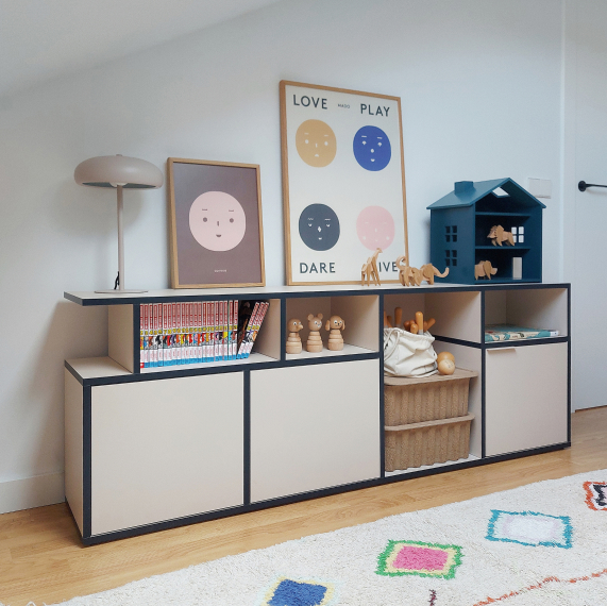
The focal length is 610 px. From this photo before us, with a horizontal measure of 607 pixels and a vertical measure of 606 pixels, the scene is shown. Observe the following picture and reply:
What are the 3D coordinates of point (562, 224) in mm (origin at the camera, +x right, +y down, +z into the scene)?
(1415, -426, 3345)

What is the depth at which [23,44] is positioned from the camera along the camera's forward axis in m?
1.57

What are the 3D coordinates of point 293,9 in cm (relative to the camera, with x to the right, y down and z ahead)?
(-4, -123, 257)

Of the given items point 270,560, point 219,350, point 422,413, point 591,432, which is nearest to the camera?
point 270,560

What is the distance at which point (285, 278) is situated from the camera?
2.59 m

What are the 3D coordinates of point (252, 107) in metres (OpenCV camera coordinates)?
(-0.21, -0.80, 2.51)

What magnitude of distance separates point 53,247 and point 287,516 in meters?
1.25

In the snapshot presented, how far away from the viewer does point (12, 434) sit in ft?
7.08

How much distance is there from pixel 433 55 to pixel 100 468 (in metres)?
2.35

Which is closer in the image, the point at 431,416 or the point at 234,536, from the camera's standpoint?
the point at 234,536

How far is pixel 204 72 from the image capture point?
240cm

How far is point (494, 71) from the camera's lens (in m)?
3.12

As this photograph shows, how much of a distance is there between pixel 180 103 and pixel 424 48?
1259 millimetres

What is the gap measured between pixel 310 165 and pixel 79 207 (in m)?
0.97

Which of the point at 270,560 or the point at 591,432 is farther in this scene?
the point at 591,432

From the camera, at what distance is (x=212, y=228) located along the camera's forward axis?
2.37 m

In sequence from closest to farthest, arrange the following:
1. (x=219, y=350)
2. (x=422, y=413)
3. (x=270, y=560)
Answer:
1. (x=270, y=560)
2. (x=219, y=350)
3. (x=422, y=413)

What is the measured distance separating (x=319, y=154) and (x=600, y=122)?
1849 millimetres

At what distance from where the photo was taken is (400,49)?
2.84 m

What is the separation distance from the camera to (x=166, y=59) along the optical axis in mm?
2329

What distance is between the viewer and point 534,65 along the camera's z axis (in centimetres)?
323

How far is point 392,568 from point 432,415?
0.91 meters

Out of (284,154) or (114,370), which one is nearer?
(114,370)
